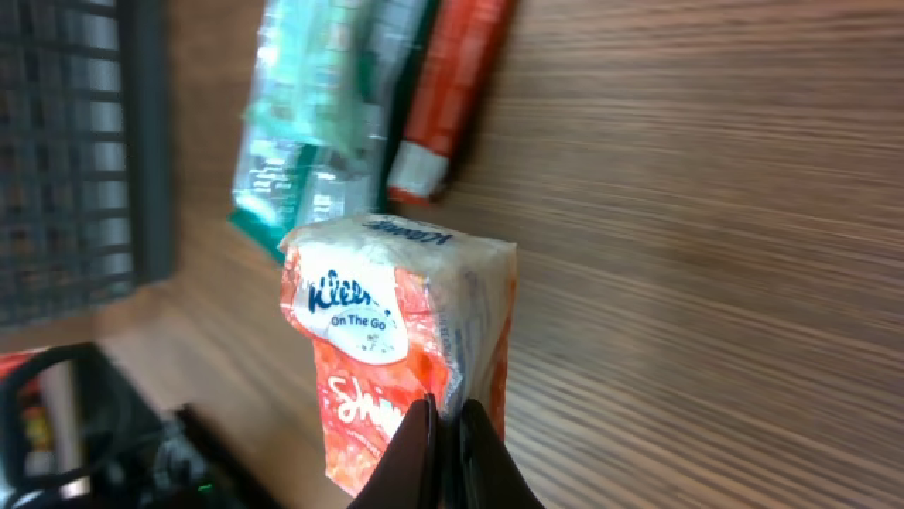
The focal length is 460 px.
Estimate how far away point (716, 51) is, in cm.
14.7
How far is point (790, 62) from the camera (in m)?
0.135
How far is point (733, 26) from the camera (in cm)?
14.3
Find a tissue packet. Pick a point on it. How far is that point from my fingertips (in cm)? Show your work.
Where the fingertips would meet: pixel (446, 421), depth ≈ 9.5 cm
Tissue packet: pixel (397, 297), depth ≈ 9.4 cm
Ahead = object depth - fingertip depth = 9.4 - 9.5 = -0.1 cm
Right of the fingertips ≈ -1.0 cm
Down from the fingertips ≈ -2.6 cm
Distance = √(ahead² + right² + down²) = √((-0.1)² + (-1.0)² + (-2.6)²) = 2.8 cm
